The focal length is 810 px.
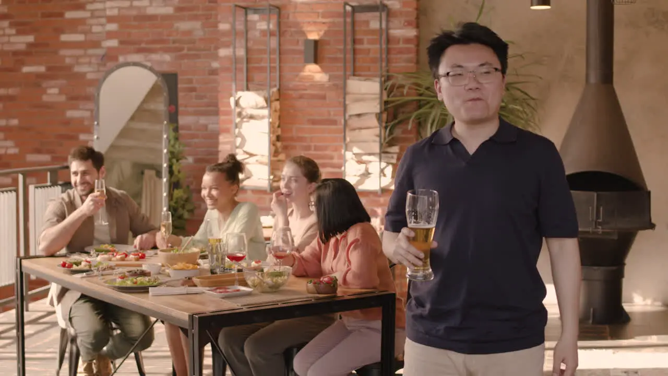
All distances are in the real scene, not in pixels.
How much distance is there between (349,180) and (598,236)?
5.81 ft

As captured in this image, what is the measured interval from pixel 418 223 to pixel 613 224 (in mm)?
3786

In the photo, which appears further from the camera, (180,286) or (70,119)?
(70,119)

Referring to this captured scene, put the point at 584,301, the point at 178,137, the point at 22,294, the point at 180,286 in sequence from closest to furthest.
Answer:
the point at 180,286 → the point at 22,294 → the point at 584,301 → the point at 178,137

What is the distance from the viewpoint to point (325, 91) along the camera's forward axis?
6027 millimetres

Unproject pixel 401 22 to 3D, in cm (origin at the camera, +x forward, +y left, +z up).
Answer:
(590, -49, 120)

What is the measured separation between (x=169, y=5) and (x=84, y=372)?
454cm

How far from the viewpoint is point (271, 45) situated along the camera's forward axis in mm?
6078

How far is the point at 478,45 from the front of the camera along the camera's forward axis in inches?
75.5

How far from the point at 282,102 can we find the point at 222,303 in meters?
3.49

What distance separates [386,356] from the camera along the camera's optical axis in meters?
3.00

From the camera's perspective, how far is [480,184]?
1872mm

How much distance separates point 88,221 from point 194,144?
344 centimetres

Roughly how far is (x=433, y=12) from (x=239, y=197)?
205cm

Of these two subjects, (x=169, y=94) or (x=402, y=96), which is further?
(x=169, y=94)

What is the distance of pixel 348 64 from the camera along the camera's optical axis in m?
5.98

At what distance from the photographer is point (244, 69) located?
6.11m

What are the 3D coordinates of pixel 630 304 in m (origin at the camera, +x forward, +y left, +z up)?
(6.09, -2.21, -0.87)

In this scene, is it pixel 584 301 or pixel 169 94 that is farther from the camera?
pixel 169 94

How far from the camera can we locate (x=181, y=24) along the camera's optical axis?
297 inches

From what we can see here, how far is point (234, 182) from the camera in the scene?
4059mm

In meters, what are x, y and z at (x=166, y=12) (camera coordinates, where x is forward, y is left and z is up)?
(7.55, 1.56, 1.62)

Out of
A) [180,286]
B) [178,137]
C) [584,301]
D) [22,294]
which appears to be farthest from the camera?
[178,137]
